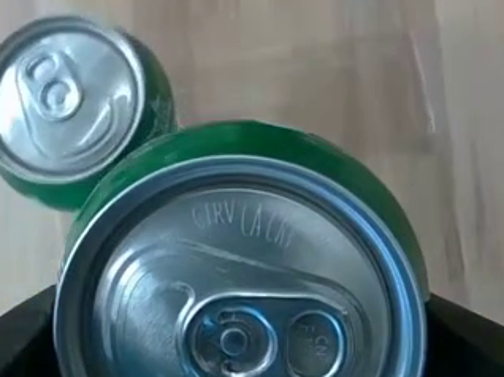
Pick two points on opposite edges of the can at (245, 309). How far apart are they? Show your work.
Physical span ≈ 6.0 cm
Edge pixels: (56, 309), (422, 309)
Span in pixels = 422 - 56 = 366 px
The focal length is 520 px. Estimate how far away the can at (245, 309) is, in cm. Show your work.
Depth = focal length × physical span / span in pixels = 520 × 6.0 / 366 = 8.5 cm
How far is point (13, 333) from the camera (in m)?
0.08
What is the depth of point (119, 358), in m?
0.09
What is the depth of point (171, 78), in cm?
28.5
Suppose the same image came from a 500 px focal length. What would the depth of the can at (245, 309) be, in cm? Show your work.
Depth = focal length × physical span / span in pixels = 500 × 6.0 / 366 = 8.2 cm
